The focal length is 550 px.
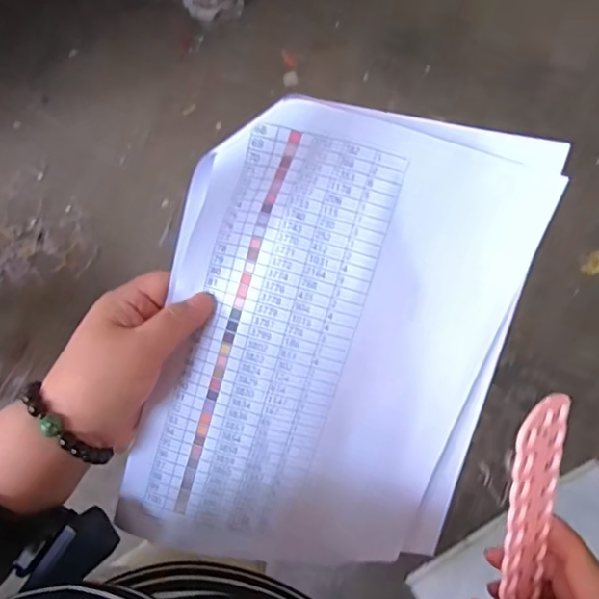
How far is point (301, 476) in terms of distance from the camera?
1.193 feet

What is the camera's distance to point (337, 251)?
1.132 ft

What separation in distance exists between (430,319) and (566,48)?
1880 mm

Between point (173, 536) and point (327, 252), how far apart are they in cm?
21.0

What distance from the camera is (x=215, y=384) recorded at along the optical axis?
34.5cm

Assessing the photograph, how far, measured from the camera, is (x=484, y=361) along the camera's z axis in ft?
1.22

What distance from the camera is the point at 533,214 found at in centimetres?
34.6

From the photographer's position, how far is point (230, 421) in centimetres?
34.7

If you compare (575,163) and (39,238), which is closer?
(39,238)

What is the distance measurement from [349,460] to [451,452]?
0.07 metres

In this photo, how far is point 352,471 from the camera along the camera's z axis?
384 millimetres

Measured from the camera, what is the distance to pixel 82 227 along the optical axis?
5.176ft

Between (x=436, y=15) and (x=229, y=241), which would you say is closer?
(x=229, y=241)

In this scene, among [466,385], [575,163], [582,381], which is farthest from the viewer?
[575,163]

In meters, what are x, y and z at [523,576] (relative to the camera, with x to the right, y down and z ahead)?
(0.131, 0.164, 0.331)

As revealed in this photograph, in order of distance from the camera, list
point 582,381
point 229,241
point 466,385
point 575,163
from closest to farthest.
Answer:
1. point 229,241
2. point 466,385
3. point 582,381
4. point 575,163

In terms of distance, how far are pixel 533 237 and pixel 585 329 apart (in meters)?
1.27

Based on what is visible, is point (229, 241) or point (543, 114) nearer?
point (229, 241)

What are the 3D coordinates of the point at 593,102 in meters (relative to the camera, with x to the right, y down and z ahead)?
(0.910, -0.610, 1.806)

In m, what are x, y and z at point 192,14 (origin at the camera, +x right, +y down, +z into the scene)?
(-0.385, -1.012, 1.957)

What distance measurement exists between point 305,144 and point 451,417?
8.15 inches

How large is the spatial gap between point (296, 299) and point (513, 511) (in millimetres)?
169

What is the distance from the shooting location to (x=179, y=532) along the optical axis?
0.35 m
